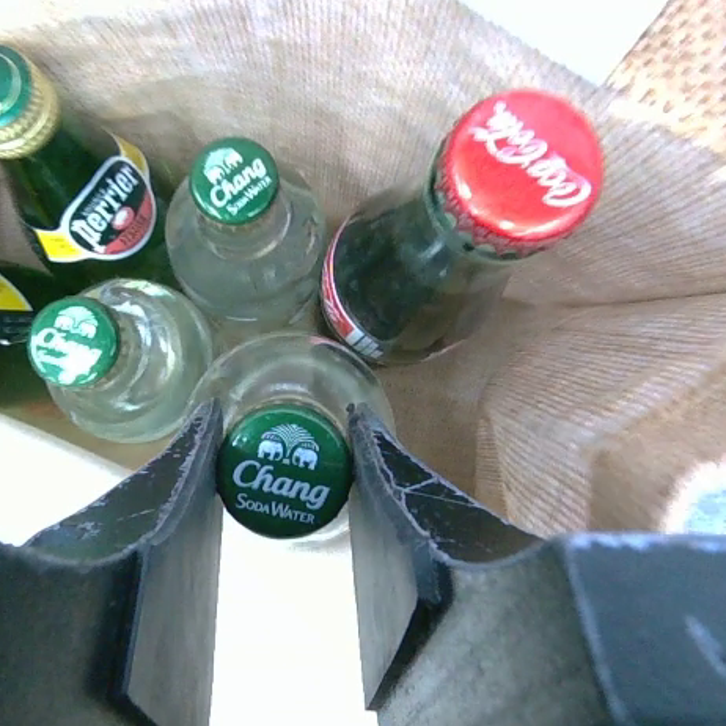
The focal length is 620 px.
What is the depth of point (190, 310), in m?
0.235
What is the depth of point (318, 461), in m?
0.108
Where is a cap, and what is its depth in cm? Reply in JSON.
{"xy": [517, 172], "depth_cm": 10.5}
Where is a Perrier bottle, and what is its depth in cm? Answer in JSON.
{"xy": [91, 198], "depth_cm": 21.3}
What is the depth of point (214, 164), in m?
0.179
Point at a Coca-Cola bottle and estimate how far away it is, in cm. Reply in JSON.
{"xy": [418, 264], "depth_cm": 15.6}
